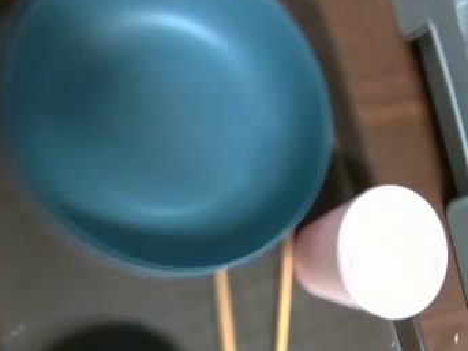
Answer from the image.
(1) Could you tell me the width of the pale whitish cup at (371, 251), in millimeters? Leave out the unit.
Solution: 89
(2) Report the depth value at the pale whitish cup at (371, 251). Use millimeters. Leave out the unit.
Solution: 262
